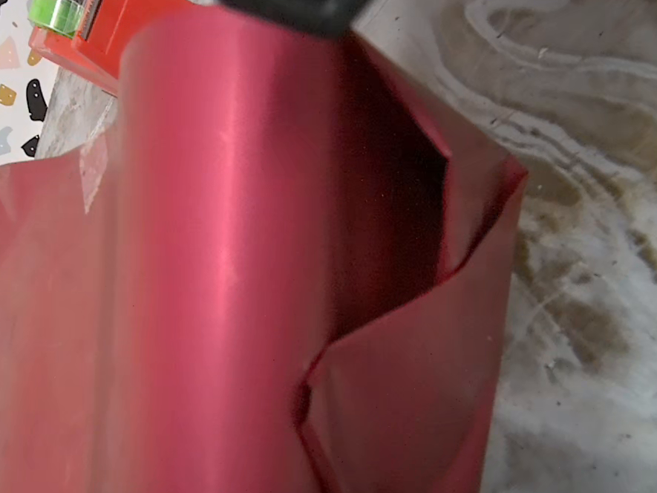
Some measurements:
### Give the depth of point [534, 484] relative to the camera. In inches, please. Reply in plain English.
The camera is separated from point [534, 484] by 4.6 in.

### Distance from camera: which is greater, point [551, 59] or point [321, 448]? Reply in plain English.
In this photo, of point [551, 59] and point [321, 448], the more distant one is point [551, 59].

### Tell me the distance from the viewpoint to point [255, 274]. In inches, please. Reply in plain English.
Point [255, 274] sits 2.7 in from the camera.

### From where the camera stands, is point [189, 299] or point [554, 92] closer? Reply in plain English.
From the camera's viewpoint, the closer of point [189, 299] and point [554, 92] is point [189, 299].

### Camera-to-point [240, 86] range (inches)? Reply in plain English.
Relative to the camera, point [240, 86] sits at a depth of 2.8 in.

